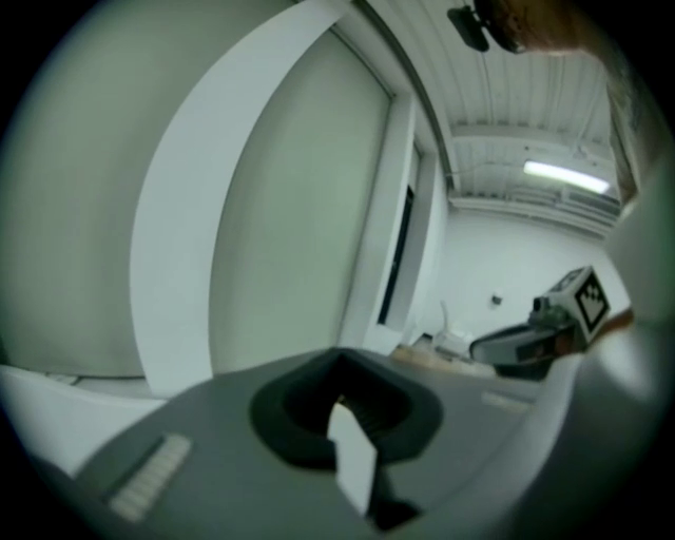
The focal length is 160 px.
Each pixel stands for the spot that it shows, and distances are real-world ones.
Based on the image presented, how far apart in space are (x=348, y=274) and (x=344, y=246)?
0.191m

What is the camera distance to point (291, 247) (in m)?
0.685

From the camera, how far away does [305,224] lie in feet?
2.322

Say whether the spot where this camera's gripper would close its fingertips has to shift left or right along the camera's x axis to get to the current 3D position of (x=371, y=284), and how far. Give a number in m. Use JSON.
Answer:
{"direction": "right", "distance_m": 0.188}

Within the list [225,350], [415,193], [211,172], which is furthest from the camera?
[415,193]

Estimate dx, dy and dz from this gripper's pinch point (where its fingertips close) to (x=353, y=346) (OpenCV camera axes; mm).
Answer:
(86, 456, 876)

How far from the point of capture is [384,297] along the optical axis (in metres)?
1.758

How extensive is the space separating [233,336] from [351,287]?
72.1 cm

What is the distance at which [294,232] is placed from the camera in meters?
0.679

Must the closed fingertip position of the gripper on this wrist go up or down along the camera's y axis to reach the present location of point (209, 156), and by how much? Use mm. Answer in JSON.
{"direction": "up", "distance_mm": 327}

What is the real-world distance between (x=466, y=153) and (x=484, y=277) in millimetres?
2014

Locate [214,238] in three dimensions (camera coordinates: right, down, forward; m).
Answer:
(-0.313, -0.077, 0.336)

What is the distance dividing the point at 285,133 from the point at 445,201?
272.1 centimetres

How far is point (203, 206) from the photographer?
0.976 feet

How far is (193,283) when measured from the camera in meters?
0.315

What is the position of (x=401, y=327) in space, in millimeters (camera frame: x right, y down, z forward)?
(679, 642, 1633)

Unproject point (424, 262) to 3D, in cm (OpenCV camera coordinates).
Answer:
(95.3, -8.2, 166.3)

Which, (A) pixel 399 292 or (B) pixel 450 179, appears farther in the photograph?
(B) pixel 450 179

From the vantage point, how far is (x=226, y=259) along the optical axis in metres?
0.501

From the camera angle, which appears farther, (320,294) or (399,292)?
(399,292)

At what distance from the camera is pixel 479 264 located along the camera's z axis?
2.270 m

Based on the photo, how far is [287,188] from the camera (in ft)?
1.989

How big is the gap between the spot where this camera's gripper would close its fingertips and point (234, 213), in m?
0.593

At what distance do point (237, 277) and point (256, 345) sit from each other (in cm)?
33.2

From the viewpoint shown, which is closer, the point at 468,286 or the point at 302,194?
the point at 302,194

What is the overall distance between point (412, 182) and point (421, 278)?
3.595ft

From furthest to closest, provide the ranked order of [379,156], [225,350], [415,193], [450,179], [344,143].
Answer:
[450,179] → [415,193] → [379,156] → [344,143] → [225,350]
